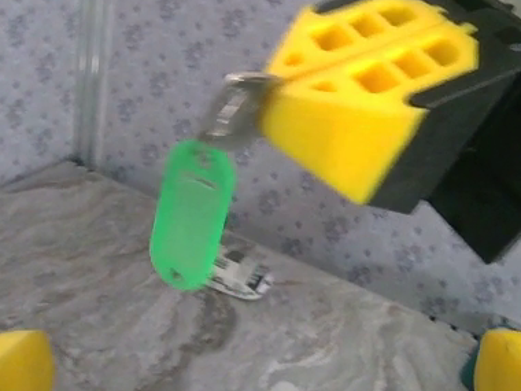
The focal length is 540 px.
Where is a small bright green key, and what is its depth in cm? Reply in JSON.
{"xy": [199, 181], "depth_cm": 15.5}
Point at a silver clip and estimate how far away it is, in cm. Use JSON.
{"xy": [229, 124], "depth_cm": 13.9}
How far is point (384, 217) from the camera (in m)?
0.793
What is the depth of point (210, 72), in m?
0.849
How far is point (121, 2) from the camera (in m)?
0.878
